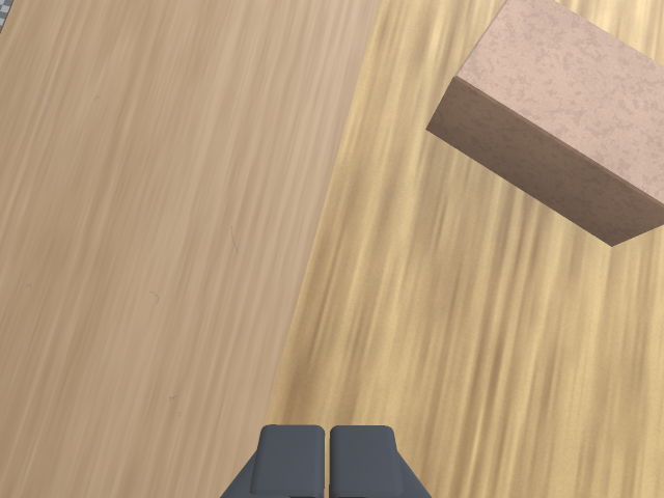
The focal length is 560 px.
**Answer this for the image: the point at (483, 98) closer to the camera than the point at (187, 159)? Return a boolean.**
true

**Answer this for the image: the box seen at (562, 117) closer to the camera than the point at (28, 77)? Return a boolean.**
true

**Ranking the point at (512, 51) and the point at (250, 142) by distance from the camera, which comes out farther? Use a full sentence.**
Between the point at (512, 51) and the point at (250, 142), the greater distance from the camera belongs to the point at (250, 142).

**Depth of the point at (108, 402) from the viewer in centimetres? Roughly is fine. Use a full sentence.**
The depth at the point at (108, 402) is 20 centimeters.

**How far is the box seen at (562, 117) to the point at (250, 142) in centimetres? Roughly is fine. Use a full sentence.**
Between the box seen at (562, 117) and the point at (250, 142), the distance is 11 centimeters.

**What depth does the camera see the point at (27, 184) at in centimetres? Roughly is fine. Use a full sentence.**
As far as I can tell, the point at (27, 184) is 21 centimeters from the camera.

